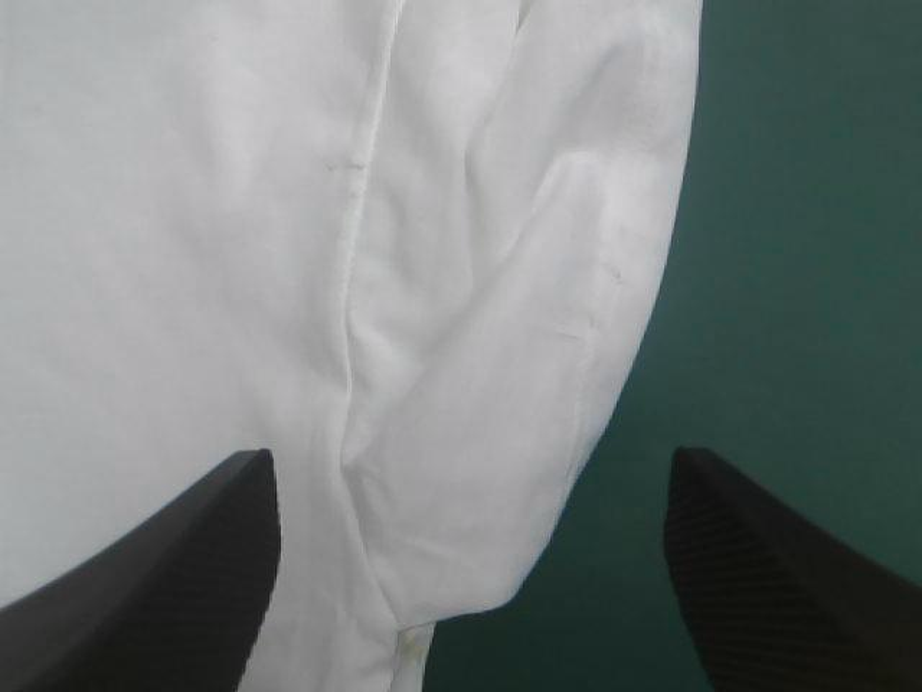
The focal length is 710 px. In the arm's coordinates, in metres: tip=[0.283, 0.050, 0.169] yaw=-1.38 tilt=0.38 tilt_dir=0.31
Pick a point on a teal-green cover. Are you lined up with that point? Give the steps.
Teal-green cover: at (807, 216)
Going straight down, the gripper lands at: (477, 422)
Offset right in the image ≈ 0.097 m
Offset up in the image ≈ 0.064 m
Image right, in the arm's axes = (cos(yaw), sin(yaw)) = (cos(-1.38), sin(-1.38)) = (0.190, -0.982)
Image up, in the arm's axes = (-sin(yaw), cos(yaw)) = (0.982, 0.190)
Move = offset right · image right + offset up · image up = 0.097 · (0.190, -0.982) + 0.064 · (0.982, 0.190) = (0.081, -0.083) m
Goal = tip + move = (0.283, 0.050) + (0.081, -0.083) = (0.364, -0.033) m
Distance to move = √(0.081² + (-0.083)²) = 0.116 m
Lined up (within 0.02 m)? 0.116 ≥ 0.02, so no
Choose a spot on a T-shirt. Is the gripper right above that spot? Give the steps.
T-shirt: at (218, 216)
Going straight down, the gripper lands at: (477, 422)
Offset right in the image ≈ -0.079 m
Offset up in the image ≈ 0.060 m
Image right, in the arm's axes = (cos(yaw), sin(yaw)) = (cos(-1.38), sin(-1.38)) = (0.190, -0.982)
Image up, in the arm's axes = (-sin(yaw), cos(yaw)) = (0.982, 0.190)
Move = offset right · image right + offset up · image up = -0.079 · (0.190, -0.982) + 0.060 · (0.982, 0.190) = (0.044, 0.089) m
Goal = tip + move = (0.283, 0.050) + (0.044, 0.089) = (0.327, 0.139) m
Distance to move = √(0.044² + 0.089²) = 0.099 m
Lined up (within 0.02 m)? 0.099 ≥ 0.02, so no
